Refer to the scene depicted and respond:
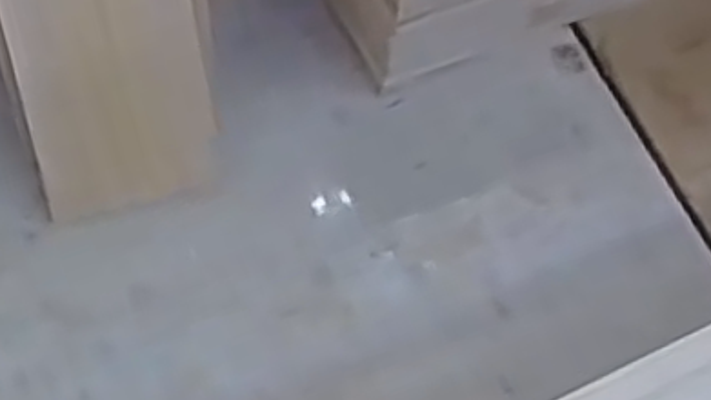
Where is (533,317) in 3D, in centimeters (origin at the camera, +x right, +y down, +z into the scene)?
(7.2, 4.7, 48.6)

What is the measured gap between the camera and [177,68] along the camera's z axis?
0.475m

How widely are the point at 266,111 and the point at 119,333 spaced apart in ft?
0.385

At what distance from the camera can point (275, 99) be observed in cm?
52.0

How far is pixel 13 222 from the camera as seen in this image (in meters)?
0.490

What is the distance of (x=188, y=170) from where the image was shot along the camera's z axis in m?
0.492

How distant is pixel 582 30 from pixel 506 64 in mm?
52

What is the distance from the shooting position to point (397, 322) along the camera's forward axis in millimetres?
482

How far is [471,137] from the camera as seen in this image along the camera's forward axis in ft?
1.726

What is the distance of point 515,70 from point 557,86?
0.020 meters

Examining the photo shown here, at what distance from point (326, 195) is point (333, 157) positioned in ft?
0.062

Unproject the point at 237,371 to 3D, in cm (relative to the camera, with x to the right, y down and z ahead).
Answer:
(-4.6, 6.7, 46.0)

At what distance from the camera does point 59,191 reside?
48.2 centimetres

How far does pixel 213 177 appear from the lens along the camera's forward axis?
0.495 metres

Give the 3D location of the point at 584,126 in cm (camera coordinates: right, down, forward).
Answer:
(10.1, -3.3, 53.2)

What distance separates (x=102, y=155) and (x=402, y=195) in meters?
0.128

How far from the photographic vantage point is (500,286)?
1.617 feet

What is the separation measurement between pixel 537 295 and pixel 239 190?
0.131 meters
